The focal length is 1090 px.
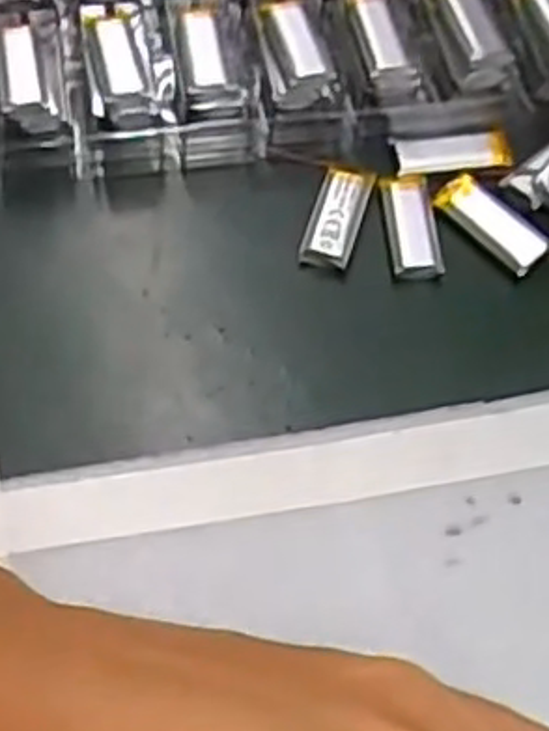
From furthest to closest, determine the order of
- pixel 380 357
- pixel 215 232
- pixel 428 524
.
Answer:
pixel 215 232
pixel 380 357
pixel 428 524

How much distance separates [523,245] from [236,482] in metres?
0.132

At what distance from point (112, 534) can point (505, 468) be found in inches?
4.44

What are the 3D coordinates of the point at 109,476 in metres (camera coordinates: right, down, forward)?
(-0.046, 0.031, 0.302)

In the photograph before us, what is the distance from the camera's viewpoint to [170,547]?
0.291m

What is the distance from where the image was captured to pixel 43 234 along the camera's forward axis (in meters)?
0.370

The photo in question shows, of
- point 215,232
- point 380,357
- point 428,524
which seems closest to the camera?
point 428,524

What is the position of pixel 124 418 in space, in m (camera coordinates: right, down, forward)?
(-0.045, 0.016, 0.327)

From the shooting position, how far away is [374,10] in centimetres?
39.8

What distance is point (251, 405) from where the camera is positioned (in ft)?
1.086

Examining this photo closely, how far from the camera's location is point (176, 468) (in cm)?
30.5

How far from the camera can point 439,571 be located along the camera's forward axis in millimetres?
296

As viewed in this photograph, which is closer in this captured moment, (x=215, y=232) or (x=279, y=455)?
(x=279, y=455)

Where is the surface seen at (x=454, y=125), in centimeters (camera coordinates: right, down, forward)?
(6.1, -8.1, 39.9)

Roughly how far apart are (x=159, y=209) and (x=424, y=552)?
0.516ft

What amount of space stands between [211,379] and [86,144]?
9.4 centimetres

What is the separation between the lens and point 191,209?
0.382 m

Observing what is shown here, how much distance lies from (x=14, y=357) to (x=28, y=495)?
0.058 meters

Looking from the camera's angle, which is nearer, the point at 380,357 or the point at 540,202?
the point at 380,357

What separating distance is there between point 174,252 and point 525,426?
12.7 cm

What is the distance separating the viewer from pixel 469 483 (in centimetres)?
31.1

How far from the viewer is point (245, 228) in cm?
37.7
